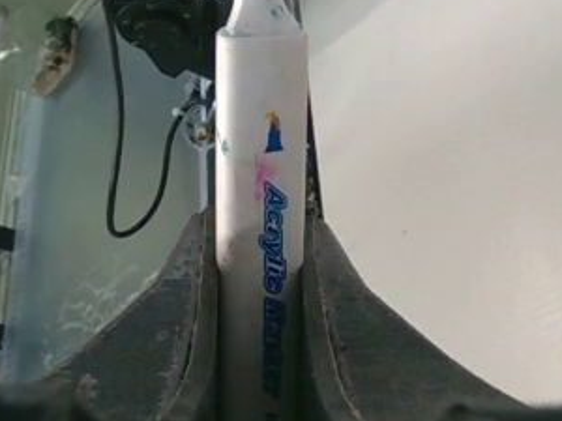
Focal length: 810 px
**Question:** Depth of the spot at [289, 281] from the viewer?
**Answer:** 11.1 cm

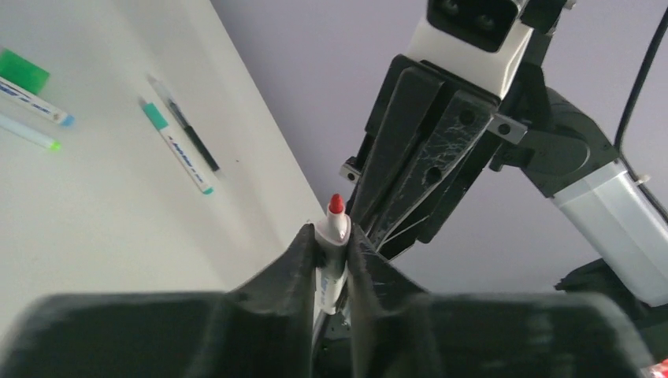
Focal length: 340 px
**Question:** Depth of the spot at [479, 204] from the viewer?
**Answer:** 68.8 cm

